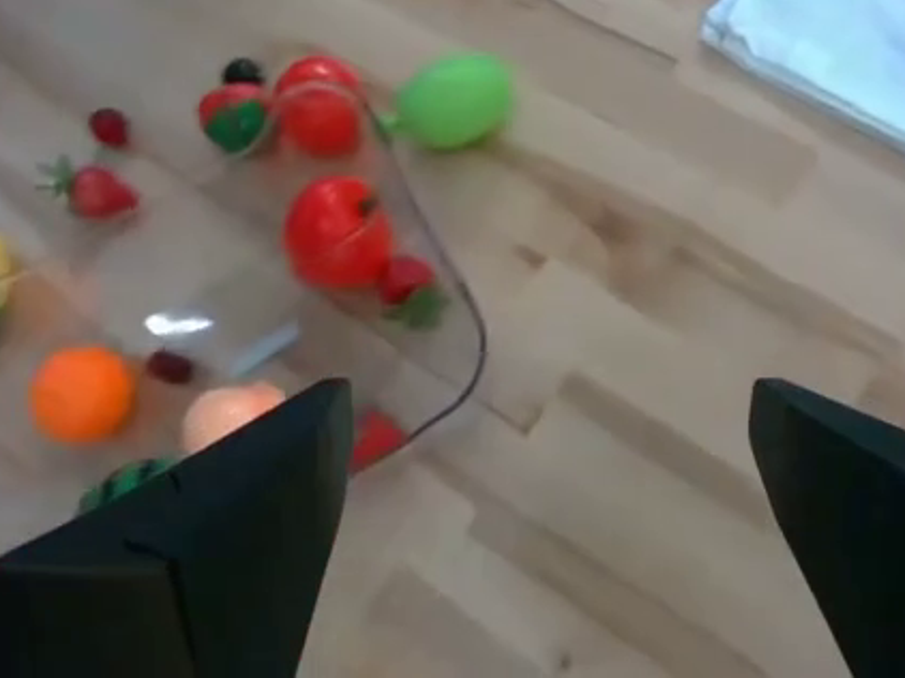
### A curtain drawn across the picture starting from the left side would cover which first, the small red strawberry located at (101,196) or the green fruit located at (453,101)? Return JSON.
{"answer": "the small red strawberry"}

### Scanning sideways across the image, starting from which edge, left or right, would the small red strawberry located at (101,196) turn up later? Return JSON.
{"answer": "right"}

